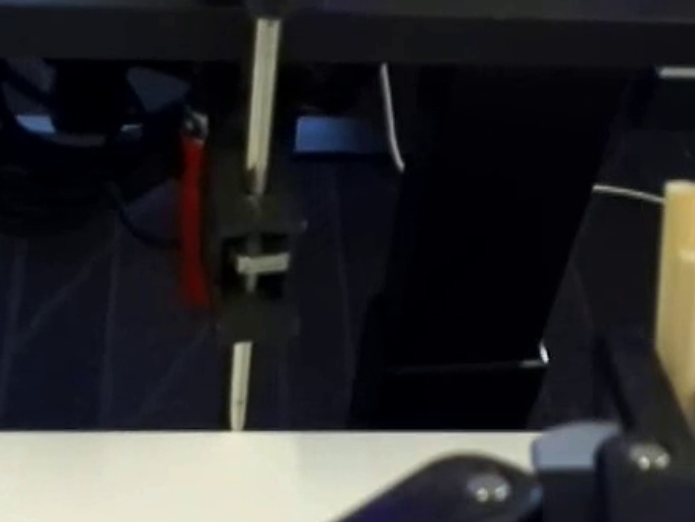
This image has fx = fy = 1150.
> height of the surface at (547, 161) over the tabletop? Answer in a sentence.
The surface at (547, 161) is 1.9 centimeters above the tabletop.
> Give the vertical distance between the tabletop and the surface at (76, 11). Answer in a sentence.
Relative to the tabletop, the height of the surface at (76, 11) is 13.7 centimeters.
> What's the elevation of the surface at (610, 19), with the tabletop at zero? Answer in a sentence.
Measured up from the tabletop, the surface at (610, 19) is at 13.9 centimeters.
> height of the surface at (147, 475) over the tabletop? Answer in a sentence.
Measured up from the tabletop, the surface at (147, 475) is at 0.0 centimeters.
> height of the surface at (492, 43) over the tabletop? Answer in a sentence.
The surface at (492, 43) is 13.2 centimeters above the tabletop.
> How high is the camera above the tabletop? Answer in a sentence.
The lens's height over the tabletop is 29.8 centimeters.
